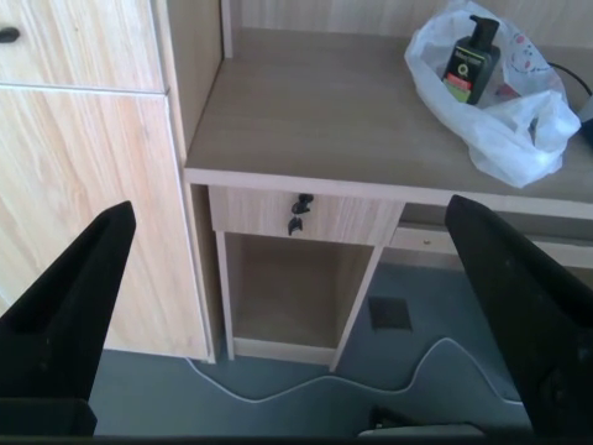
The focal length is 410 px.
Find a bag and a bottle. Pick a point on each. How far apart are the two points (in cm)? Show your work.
Bag: pixel (515, 130), depth ≈ 52.6 cm
Bottle: pixel (475, 55), depth ≈ 60.8 cm
Offset in the image plane ≈ 13.5 cm
Depth offset = 60.8 - 52.6 = 8.2 cm
Distance = √(offset in the image plane² + depth offset²) = √(13.5² + 8.2²) = 15.8 cm
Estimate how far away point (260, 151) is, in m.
0.59
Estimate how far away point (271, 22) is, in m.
0.83
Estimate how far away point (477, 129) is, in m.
0.56
